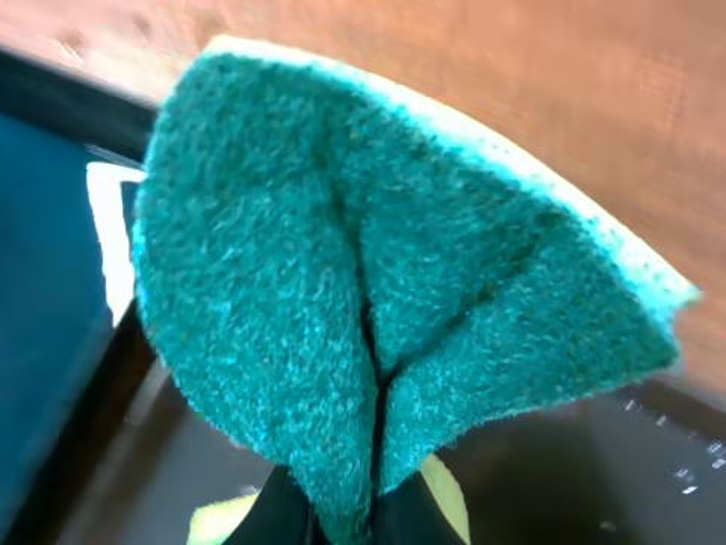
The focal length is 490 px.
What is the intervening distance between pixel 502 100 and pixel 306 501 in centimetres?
21.6

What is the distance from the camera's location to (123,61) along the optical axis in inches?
8.66

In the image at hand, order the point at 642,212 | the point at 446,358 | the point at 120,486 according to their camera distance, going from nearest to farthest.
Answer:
the point at 446,358 → the point at 120,486 → the point at 642,212

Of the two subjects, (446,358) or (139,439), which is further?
(139,439)

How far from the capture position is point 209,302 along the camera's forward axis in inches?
2.81

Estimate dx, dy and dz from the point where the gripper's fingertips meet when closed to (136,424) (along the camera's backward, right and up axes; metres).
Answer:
(-0.076, -0.077, -0.020)

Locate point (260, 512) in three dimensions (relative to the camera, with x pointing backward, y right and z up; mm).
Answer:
(-62, -13, -30)

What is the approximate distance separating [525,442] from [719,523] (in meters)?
0.076

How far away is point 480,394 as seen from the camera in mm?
70

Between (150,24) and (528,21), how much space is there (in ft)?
0.612

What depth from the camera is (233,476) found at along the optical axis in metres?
0.169

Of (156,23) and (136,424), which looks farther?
(156,23)

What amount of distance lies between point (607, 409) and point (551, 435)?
0.026 m

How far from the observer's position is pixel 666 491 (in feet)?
0.601

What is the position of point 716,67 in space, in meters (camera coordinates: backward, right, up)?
(-0.254, 0.181, 0.105)

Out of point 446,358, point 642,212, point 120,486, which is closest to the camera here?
point 446,358

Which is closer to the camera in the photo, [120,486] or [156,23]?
[120,486]

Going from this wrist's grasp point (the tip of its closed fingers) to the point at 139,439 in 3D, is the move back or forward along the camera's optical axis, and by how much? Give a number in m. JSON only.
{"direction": "forward", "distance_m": 0.074}

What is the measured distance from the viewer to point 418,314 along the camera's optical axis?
0.073 m

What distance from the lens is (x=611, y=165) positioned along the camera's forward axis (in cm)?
22.9

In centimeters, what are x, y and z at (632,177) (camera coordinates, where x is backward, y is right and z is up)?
(-22.8, 12.4, 4.4)

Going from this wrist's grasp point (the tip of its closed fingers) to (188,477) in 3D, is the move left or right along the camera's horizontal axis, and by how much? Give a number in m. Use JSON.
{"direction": "left", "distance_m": 0.057}

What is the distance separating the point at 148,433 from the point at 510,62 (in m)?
0.229

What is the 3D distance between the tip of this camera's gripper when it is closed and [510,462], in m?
0.109

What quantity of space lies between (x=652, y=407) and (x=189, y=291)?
7.45 inches

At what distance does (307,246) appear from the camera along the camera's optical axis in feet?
0.232

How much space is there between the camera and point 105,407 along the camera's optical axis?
172mm
